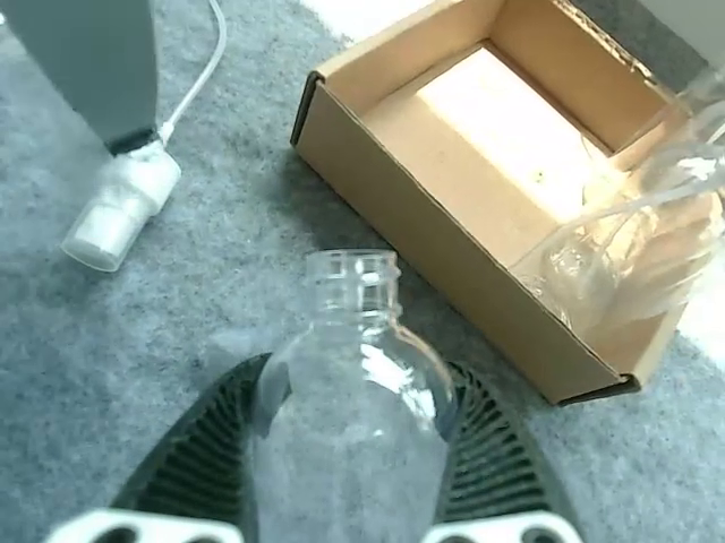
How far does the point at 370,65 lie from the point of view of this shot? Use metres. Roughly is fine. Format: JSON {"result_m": 0.20}
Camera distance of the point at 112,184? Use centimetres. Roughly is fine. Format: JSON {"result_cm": 16}
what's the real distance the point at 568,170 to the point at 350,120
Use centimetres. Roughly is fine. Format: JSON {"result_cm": 14}
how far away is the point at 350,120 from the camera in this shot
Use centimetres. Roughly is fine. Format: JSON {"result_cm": 17}
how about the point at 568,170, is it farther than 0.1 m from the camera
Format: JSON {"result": true}
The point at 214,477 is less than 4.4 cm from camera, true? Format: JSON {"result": false}
